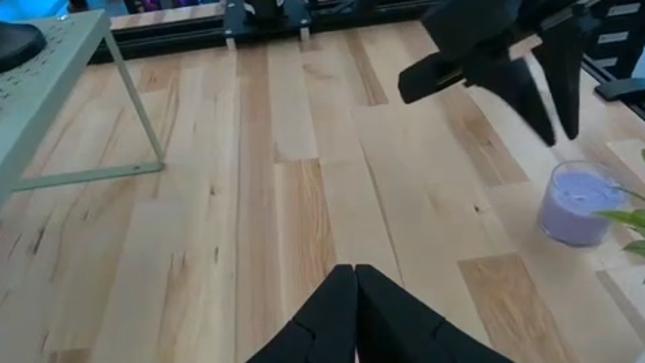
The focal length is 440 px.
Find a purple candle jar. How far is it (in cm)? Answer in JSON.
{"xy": [580, 203], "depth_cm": 31.1}
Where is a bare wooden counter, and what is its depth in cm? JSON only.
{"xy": [286, 221], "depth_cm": 37.4}
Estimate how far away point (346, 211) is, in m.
0.375
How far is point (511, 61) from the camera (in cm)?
30.1
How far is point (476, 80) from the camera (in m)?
0.309
